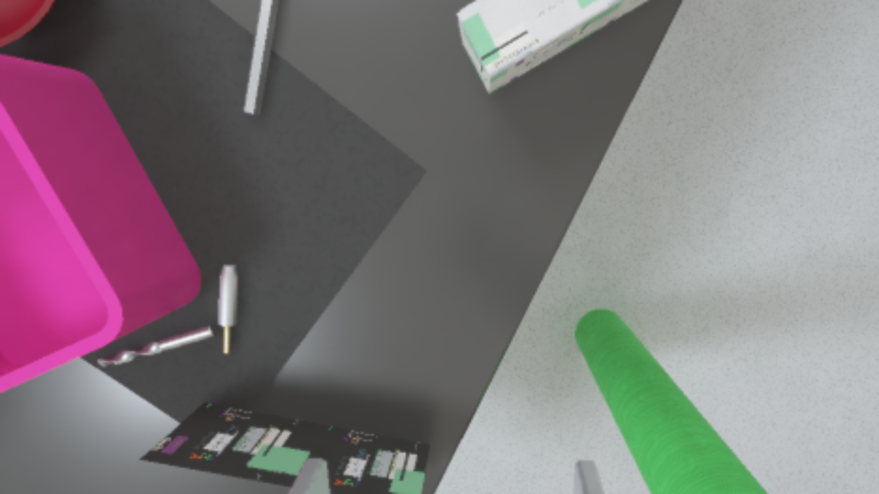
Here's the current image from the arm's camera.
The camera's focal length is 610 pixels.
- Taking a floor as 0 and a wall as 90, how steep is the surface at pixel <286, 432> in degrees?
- ~90°.
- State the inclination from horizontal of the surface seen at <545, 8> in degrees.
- ~0°.
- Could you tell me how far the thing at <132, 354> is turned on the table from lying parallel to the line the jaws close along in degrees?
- ~16°.
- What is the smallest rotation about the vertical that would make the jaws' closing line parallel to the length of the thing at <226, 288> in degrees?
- ~83°.
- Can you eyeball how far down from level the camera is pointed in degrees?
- ~81°.
